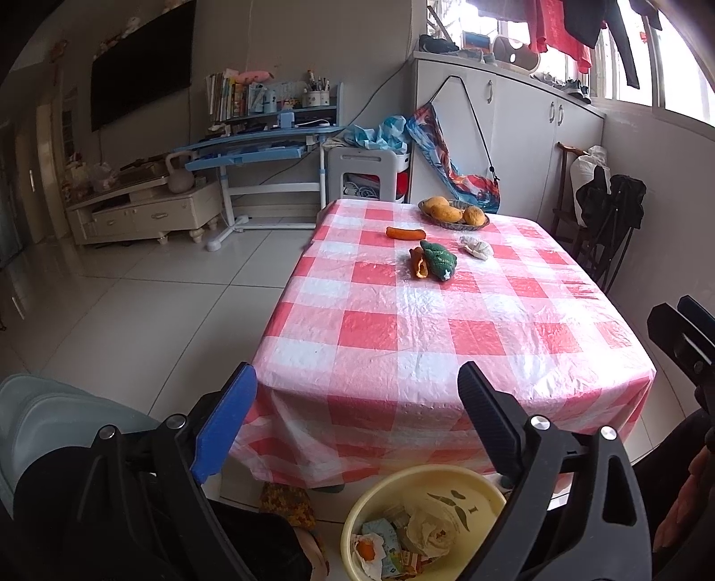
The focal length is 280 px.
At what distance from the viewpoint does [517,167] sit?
1.18m

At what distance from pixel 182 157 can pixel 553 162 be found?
207.0cm

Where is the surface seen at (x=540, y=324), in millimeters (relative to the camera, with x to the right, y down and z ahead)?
(224, 41, 278)

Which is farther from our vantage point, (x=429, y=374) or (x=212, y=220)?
(x=212, y=220)

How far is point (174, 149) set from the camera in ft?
3.57

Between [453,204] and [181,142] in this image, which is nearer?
[453,204]

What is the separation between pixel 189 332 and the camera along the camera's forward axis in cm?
84.8

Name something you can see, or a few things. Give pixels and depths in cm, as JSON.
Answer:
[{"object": "yellow bin", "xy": [486, 484], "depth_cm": 26.3}]

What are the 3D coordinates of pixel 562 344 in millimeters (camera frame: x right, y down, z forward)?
(238, 62, 246)

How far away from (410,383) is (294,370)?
98 millimetres

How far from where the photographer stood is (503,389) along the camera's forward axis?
0.674ft

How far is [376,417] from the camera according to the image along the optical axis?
0.22m

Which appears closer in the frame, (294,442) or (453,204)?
(294,442)

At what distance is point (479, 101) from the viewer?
1.01m

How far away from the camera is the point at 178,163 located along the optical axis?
1199 mm

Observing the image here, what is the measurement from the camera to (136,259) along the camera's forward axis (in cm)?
129.0

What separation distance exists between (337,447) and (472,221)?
0.46 m

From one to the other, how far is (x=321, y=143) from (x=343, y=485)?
1353mm
